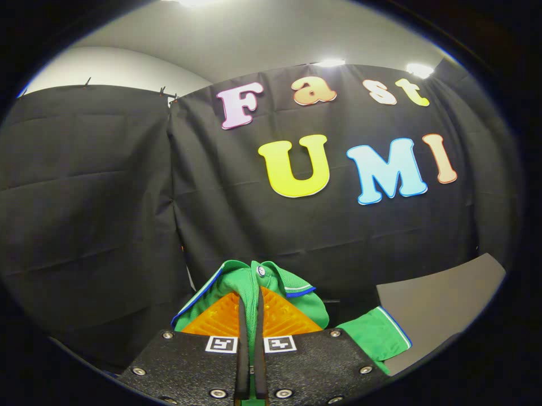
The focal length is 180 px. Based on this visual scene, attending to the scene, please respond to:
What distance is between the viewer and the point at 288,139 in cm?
85.2

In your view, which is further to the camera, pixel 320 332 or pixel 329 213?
pixel 329 213

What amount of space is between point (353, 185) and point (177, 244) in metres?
0.862

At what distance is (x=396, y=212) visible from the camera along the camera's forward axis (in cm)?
71.1

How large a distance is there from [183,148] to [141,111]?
1.311ft

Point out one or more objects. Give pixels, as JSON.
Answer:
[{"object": "green garment", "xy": [250, 279]}, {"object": "grey flat panel", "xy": [439, 299]}]

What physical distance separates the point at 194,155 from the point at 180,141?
14.6 centimetres

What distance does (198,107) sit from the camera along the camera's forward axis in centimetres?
88.6

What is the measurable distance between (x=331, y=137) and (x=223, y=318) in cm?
90.5

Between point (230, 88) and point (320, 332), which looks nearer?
point (320, 332)

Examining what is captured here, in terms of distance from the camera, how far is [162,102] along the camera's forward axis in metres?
0.874

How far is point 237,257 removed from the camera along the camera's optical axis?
2.663 feet

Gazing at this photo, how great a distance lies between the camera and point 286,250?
807 mm

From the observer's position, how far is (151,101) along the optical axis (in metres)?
0.796

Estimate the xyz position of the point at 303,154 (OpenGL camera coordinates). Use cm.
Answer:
(15.5, 26.0, -83.6)

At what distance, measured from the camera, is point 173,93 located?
3.557 ft

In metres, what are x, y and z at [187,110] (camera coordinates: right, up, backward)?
(-0.478, 0.645, -0.890)
